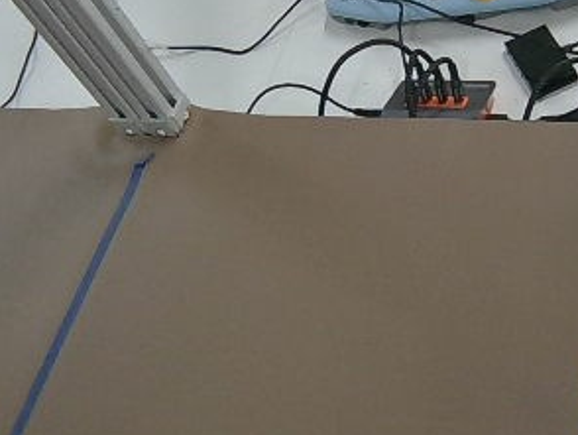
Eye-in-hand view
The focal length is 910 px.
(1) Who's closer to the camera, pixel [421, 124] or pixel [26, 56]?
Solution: Looks like pixel [421, 124].
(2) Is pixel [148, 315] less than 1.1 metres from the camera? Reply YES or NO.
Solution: YES
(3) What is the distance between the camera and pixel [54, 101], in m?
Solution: Roughly 1.050 metres from the viewpoint.
